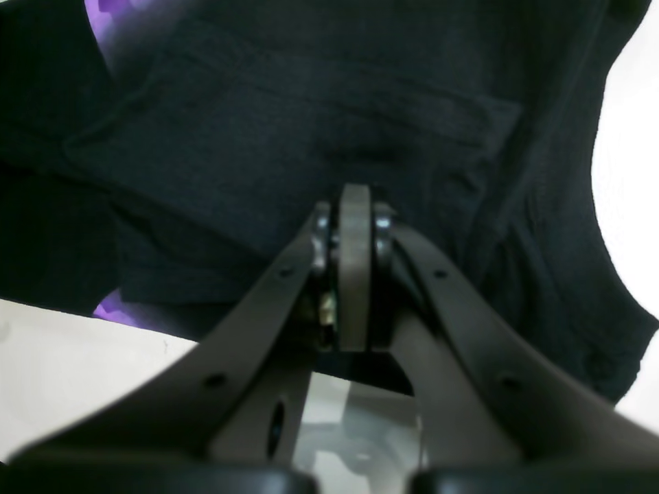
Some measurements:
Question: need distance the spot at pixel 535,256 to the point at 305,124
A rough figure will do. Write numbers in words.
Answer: one hundred nine millimetres

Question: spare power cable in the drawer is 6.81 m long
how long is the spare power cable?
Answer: 6.81 m

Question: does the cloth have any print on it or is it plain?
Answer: The dark cloth looks plain, with creases and folds but no visible print.

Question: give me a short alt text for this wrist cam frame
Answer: A robot gripper hovers over rumpled dark fabric lying on a white surface.

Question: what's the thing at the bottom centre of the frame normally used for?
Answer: It's a gripper, used for grasping and moving objects.

